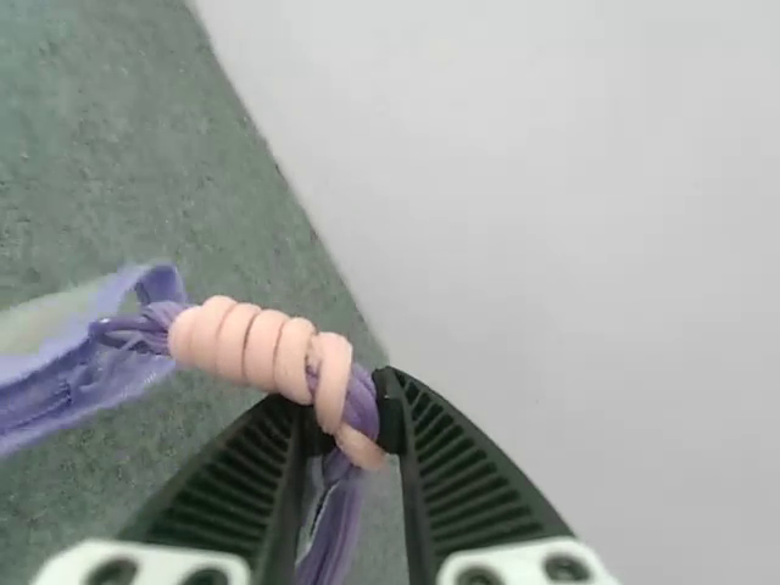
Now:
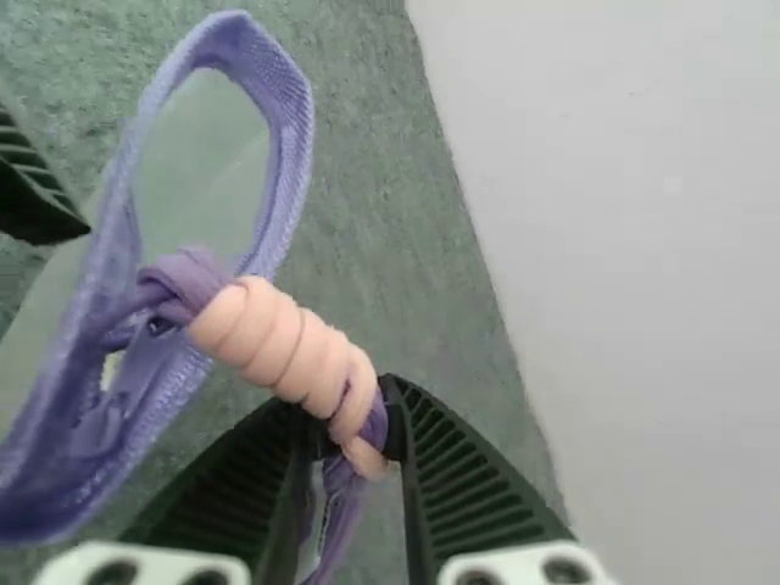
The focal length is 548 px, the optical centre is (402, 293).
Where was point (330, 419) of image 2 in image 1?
on the gripper
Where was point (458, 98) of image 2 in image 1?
[259, 84]
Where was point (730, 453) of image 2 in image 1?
[596, 410]
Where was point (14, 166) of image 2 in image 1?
moved
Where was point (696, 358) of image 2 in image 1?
[545, 323]
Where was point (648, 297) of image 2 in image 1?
[490, 269]
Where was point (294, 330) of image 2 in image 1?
moved
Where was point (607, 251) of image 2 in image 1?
[441, 227]
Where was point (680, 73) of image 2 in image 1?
[465, 27]
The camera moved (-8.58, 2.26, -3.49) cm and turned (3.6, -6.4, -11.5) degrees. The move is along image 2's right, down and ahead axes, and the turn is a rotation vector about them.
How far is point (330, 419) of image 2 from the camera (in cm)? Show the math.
Match in image 1: it moves with the camera, so can't triangulate
Depth ≈ 10.0 cm
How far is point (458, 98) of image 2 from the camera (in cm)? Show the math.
Match in image 1: (259, 84)
Lens distortion: small
Corrected for the turn = (259, 84) rotated by (-3.6, 6.4, 11.5) degrees = (364, 109)
Parallax in x = 364 − 458 = -94 px
Pixels from centre = 364 − 402 = -38 px
Depth = (focal length × move right − pixels from centre × move ahead) ÷ parallax = (548 × (-8.58) − (-38) × (-3.49)) ÷ (-94) = (-4701.84 − 132.62) ÷ (-94) = -4834.46 ÷ (-94) = 51.4 cm
